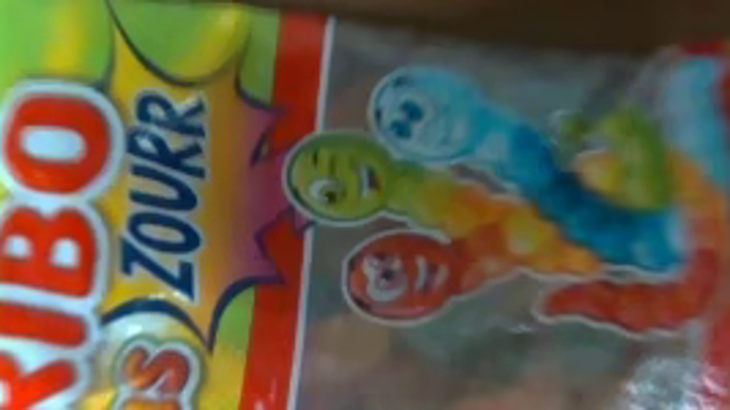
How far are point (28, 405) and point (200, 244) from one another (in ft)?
0.142

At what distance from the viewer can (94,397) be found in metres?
0.151

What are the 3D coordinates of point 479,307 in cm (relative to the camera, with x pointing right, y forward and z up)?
(1.9, 15.9, -1.8)

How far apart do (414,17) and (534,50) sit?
2.4 centimetres

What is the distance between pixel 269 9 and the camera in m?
0.181

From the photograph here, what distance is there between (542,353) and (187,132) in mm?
74

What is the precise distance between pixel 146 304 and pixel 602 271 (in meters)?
0.079

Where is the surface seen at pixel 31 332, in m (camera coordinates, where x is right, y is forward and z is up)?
(-0.061, 0.153, -0.023)

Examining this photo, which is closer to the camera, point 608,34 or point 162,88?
point 162,88

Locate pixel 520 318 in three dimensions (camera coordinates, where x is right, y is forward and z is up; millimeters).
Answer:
(26, 159, -20)

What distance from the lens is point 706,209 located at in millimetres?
166

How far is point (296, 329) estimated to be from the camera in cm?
15.7

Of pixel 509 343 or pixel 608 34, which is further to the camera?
pixel 608 34

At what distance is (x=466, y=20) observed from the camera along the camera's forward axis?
0.187m

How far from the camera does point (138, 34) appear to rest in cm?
16.5

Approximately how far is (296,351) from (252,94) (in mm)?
48

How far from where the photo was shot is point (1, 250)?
6.15 inches

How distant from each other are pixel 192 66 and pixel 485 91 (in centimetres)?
5.2

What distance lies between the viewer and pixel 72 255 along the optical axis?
0.513 feet

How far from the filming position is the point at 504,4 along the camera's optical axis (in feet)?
0.617
